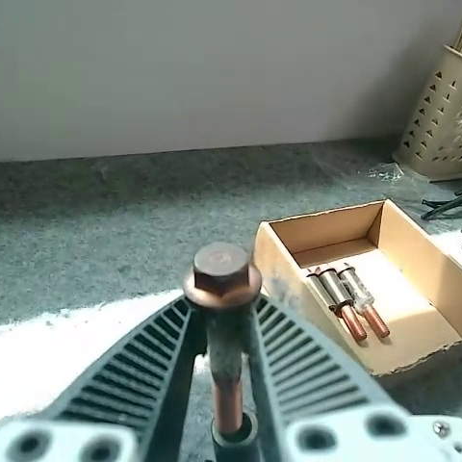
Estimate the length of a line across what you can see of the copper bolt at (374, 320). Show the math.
Physical size ≈ 2.8 cm
Opposite edges: (365, 307), (385, 336)
Size in the image = √((385 − 365)² + (336 − 307)²) = 35 px
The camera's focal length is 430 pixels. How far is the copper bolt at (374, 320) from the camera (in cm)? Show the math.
Distance = focal length × physical size ÷ size in the image = 430 × 2.8 ÷ 35 = 34.4 cm
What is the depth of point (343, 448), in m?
0.07
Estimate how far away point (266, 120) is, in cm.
54.9
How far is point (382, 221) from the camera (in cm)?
43.7
